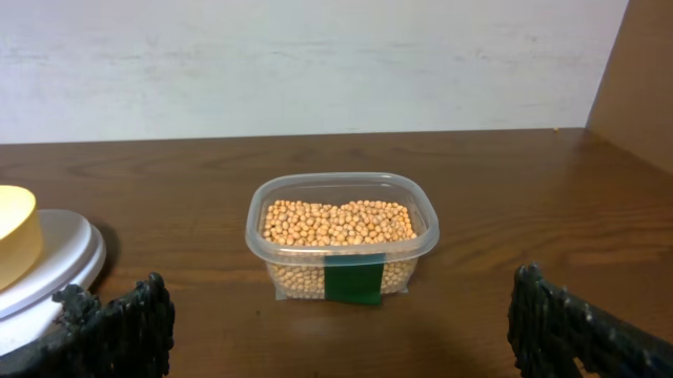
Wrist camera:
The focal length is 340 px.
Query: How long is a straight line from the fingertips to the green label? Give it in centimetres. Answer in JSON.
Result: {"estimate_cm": 18.4}
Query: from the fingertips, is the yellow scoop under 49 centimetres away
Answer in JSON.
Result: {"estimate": true}
